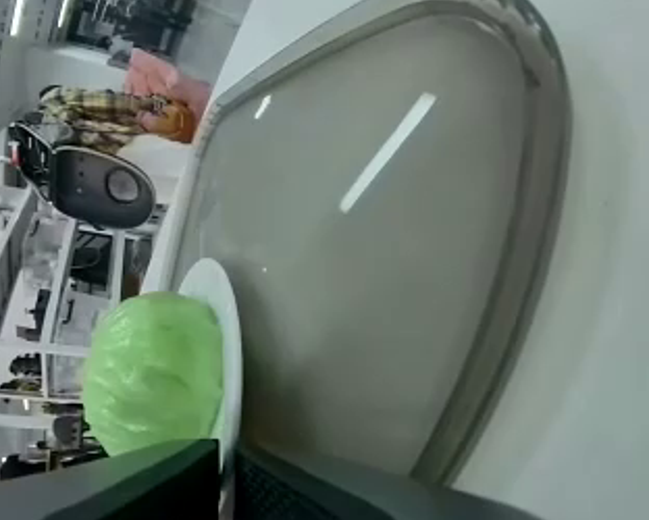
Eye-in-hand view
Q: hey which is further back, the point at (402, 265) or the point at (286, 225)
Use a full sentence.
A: Comparing the point at (286, 225) and the point at (402, 265), the more distant object is the point at (286, 225).
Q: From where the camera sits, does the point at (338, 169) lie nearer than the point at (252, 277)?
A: Yes.
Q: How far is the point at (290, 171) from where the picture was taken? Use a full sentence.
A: In camera coordinates, the point at (290, 171) has a depth of 13.9 centimetres.
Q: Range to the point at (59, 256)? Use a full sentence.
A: The point at (59, 256) has a depth from the camera of 171.2 centimetres.
